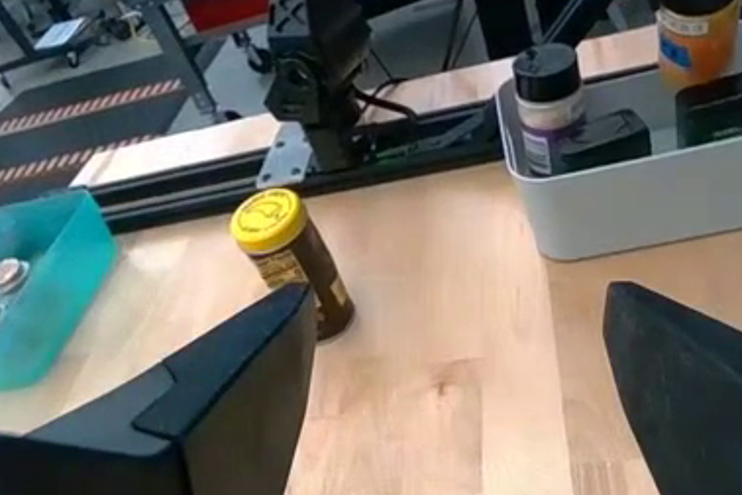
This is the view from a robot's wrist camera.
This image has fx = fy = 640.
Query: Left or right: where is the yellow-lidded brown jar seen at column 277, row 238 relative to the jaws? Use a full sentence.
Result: To bring the tool in line with the yellow-lidded brown jar seen at column 277, row 238, nudge it left.
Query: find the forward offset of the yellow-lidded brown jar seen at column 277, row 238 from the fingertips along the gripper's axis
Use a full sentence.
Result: The approach-axis offset between the TCP and the yellow-lidded brown jar seen at column 277, row 238 is 0.272 meters.
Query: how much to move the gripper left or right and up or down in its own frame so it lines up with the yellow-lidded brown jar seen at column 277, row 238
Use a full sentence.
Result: The in-plane displacement from the gripper axis to the yellow-lidded brown jar seen at column 277, row 238 amounts to 0.086 meters to the left and 0.099 meters down.
